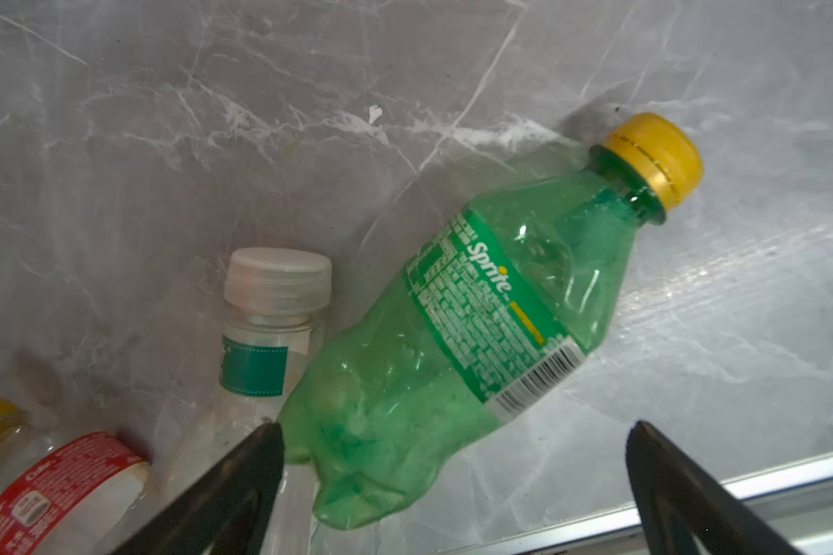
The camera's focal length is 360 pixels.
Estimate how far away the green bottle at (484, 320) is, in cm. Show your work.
Actual span ~ 15.0 cm
Edge pixels: (319, 480), (681, 132)
Apparent span = sqrt((681 - 319)**2 + (480 - 132)**2) = 502 px
Distance from the camera = focal length * actual span / apparent span = 360 * 15.0 / 502 = 10.8 cm
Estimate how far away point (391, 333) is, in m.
0.115
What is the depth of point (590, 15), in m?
0.130
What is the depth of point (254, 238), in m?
0.178
